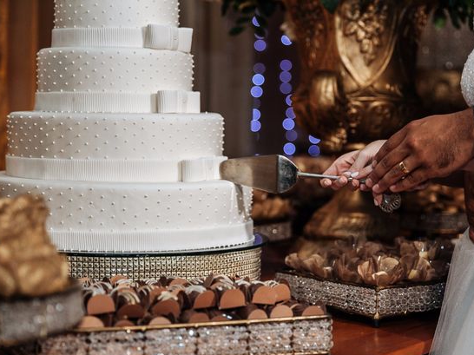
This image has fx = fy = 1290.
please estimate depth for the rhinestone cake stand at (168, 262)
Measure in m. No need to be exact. Somewhere near 1.94 meters.
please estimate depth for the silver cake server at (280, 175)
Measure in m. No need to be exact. Somewhere near 2.01 meters.
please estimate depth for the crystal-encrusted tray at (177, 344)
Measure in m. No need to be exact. Somewhere near 1.63 meters.
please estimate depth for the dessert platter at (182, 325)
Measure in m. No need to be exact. Somewhere near 1.62 meters.
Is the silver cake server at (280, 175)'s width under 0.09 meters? Yep.
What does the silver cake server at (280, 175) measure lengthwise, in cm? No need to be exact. I make the silver cake server at (280, 175) about 29 centimeters.
